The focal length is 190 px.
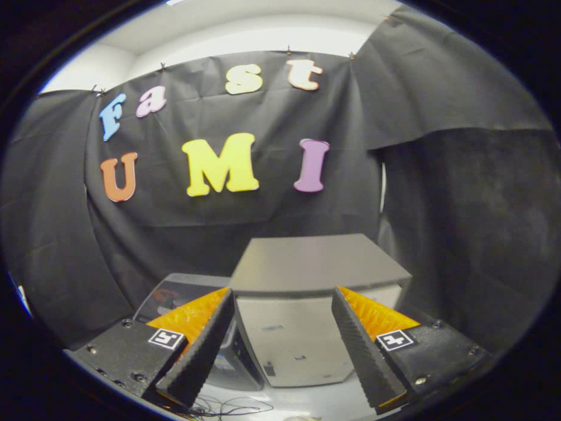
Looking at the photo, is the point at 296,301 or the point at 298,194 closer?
the point at 296,301

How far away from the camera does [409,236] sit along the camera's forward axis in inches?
27.49

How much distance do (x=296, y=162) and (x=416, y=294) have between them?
2.966ft

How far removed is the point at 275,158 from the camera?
2.857 ft

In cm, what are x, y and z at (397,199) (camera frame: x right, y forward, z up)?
(52.6, 76.0, 5.9)

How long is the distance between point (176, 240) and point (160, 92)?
97.8cm

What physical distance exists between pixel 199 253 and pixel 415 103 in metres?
1.24

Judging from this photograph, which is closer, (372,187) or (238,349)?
(238,349)

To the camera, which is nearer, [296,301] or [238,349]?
[296,301]

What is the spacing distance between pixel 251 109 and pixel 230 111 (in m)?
0.10

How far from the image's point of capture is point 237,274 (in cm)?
38.6

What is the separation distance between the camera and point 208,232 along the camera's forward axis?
3.049 feet

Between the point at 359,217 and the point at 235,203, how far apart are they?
60.0 cm

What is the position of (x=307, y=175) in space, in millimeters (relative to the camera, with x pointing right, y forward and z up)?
(126, 903, 190)

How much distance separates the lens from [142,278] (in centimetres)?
95.5

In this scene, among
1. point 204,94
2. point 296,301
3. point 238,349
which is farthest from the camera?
point 204,94

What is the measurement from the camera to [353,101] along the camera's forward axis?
2.629 feet

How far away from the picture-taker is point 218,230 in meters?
0.93

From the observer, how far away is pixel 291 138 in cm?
85.8

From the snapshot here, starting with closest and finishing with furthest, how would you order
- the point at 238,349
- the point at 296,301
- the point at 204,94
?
the point at 296,301 < the point at 238,349 < the point at 204,94

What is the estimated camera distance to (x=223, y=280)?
0.67 meters

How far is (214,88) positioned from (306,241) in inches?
37.41

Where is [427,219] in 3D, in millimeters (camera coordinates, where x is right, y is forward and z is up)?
(556, 582, -36)
